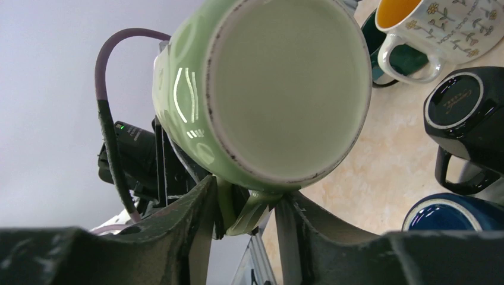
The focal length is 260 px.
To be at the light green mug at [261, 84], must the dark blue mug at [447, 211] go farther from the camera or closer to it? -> Closer.
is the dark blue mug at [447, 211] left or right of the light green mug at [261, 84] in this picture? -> Right.
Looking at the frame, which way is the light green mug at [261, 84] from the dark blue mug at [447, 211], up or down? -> Up.
